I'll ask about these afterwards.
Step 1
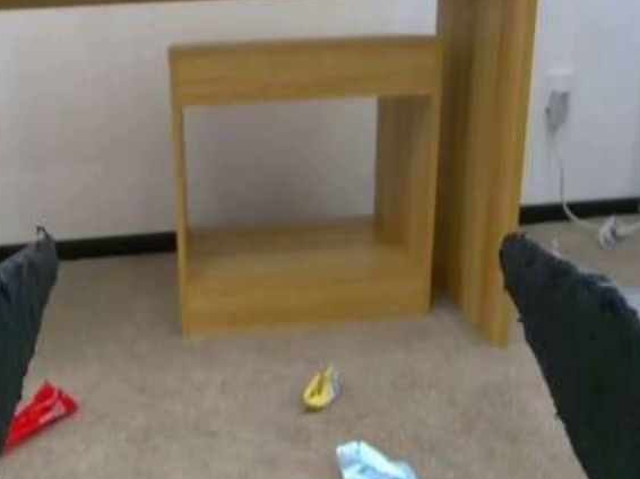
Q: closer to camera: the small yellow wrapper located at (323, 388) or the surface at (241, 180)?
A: small yellow wrapper located at (323, 388)
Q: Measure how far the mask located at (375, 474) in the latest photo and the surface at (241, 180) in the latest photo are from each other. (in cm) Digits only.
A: 99
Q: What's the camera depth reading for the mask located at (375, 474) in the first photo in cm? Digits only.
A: 81
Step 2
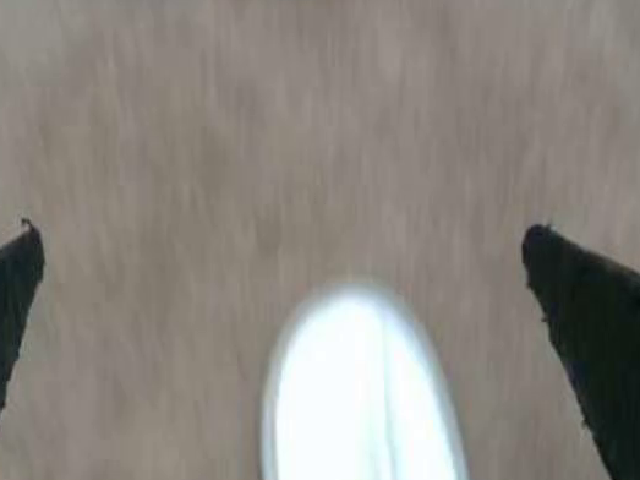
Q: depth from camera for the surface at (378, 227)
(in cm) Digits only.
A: 40
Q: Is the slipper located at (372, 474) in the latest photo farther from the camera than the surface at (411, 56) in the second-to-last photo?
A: no
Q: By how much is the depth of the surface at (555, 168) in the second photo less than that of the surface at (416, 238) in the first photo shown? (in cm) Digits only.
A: 90
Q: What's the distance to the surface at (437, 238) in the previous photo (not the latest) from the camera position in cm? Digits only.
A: 144
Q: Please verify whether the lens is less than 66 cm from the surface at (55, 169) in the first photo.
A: no
